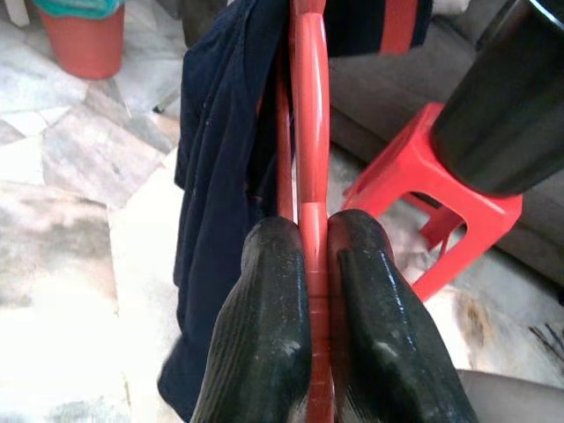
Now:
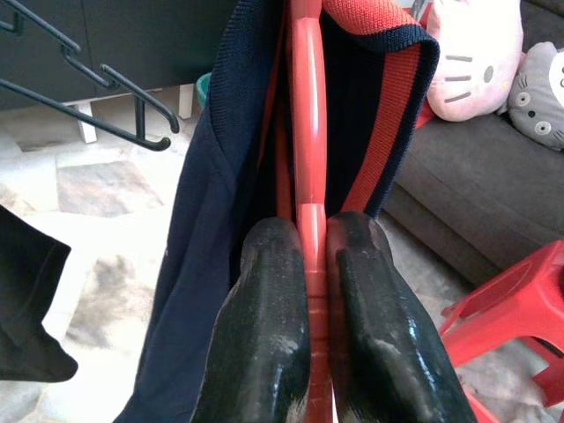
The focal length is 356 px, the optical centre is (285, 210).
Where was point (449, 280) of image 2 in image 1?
[347, 164]
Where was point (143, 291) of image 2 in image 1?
[26, 236]
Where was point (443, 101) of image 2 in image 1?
out of view
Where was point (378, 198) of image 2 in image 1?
moved
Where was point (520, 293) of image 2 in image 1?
[400, 157]
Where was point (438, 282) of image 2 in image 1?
[337, 167]
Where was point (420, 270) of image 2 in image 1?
hidden
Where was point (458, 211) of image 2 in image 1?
[344, 92]
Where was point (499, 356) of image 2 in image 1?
[393, 220]
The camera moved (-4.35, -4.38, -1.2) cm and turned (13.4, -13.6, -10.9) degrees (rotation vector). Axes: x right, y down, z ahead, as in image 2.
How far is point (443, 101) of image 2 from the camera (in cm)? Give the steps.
Same point in image 1: out of view, so can't triangulate
Depth by eye ≈ 97.5 cm
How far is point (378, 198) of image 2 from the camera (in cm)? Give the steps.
Same point in image 1: it moved, so can't triangulate
Depth by eye ≈ 12.3 cm
